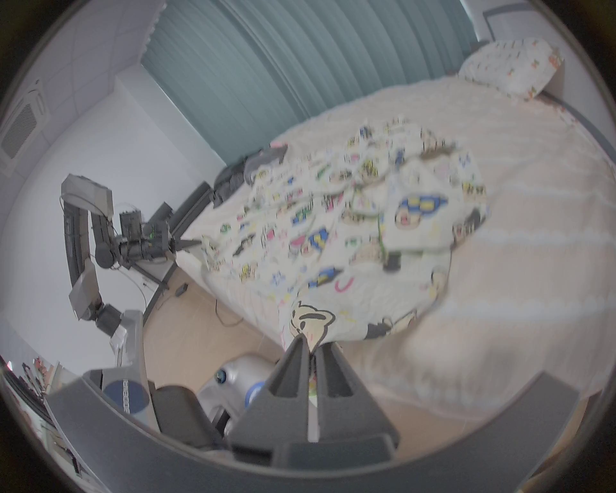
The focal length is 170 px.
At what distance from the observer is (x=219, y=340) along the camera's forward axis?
0.826m

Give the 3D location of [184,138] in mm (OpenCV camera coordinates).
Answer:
(-1804, -1603, 1824)

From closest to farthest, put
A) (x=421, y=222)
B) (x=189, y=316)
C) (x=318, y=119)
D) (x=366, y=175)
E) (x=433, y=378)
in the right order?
(x=433, y=378) → (x=421, y=222) → (x=366, y=175) → (x=318, y=119) → (x=189, y=316)

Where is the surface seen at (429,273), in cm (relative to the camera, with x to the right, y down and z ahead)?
(9.9, 2.2, 11.6)

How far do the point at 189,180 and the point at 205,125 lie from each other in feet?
2.750

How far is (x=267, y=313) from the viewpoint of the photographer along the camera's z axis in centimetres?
22.6

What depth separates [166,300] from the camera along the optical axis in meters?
1.640

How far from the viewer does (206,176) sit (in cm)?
221.2

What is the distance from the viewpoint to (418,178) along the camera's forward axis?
0.675ft

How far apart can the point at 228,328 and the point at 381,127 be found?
1146 millimetres

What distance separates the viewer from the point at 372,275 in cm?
14.1

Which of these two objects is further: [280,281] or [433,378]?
[280,281]

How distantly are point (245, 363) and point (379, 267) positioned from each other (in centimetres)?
43.5

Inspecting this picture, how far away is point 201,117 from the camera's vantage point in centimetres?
167.4

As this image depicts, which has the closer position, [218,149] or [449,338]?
[449,338]

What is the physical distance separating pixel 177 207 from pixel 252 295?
261.8 centimetres

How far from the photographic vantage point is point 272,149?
67.8cm

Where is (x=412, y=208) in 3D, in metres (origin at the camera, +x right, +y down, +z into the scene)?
(0.111, -0.041, 0.155)

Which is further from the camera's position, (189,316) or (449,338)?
(189,316)

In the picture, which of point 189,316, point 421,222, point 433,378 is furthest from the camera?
point 189,316

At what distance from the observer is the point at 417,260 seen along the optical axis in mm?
129

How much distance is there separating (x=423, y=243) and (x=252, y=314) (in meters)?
0.260

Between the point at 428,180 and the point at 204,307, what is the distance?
4.720ft
